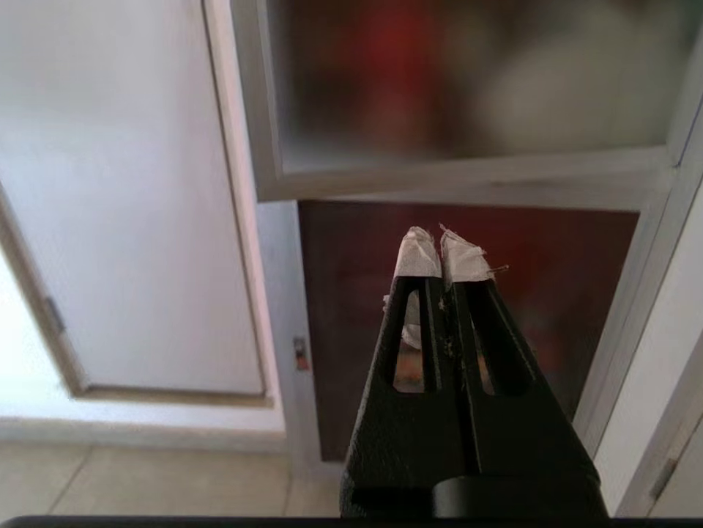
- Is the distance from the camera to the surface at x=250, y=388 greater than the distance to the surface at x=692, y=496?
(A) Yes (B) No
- (A) Yes
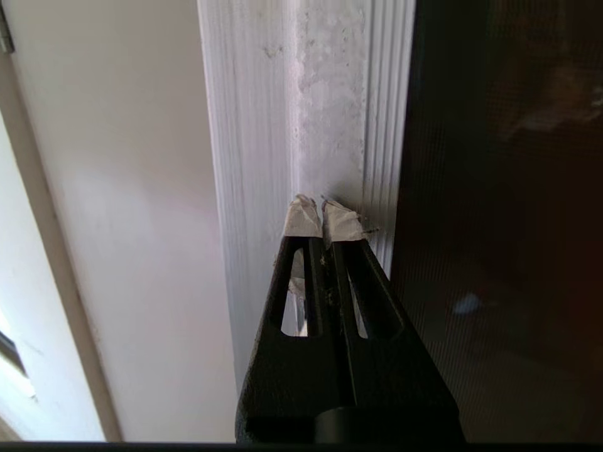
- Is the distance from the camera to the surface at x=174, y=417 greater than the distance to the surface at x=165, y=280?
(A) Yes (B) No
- (A) Yes
